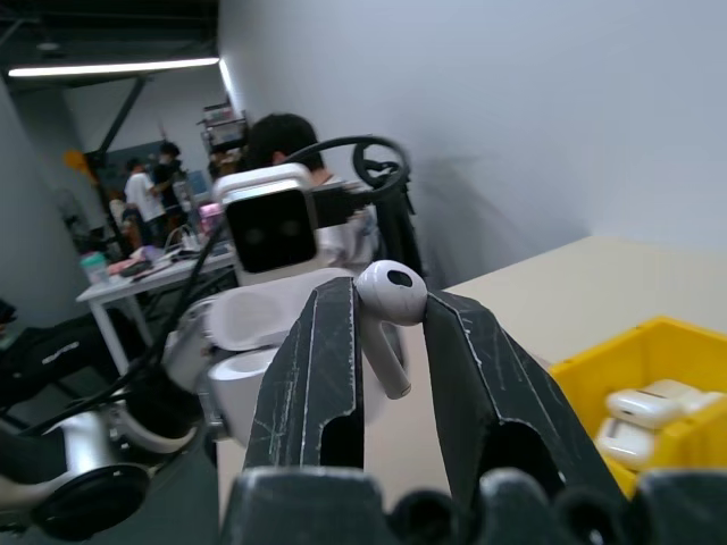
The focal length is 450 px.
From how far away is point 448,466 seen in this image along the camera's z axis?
0.08m

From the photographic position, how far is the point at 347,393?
0.06m

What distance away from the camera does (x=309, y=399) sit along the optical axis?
61mm

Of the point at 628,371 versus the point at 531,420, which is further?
the point at 628,371

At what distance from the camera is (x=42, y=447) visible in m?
0.30

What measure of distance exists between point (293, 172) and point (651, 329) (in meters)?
0.34

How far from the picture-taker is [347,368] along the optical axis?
0.07 metres

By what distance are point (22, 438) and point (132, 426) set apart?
7.0 cm

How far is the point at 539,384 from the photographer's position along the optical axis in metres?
0.07

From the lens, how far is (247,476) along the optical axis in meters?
0.05

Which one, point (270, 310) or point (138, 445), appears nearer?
point (270, 310)

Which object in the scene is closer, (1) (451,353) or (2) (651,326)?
(1) (451,353)

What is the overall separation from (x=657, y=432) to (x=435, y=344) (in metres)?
0.34

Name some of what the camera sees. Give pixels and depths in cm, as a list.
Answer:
- earbud (389, 304): 9.6 cm

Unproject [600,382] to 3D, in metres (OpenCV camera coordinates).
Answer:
(0.200, 0.090, 0.364)

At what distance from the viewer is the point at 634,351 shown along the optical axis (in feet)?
1.22

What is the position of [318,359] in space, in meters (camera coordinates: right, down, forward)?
(-0.006, 0.013, 0.067)

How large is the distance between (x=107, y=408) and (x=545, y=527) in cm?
33.2
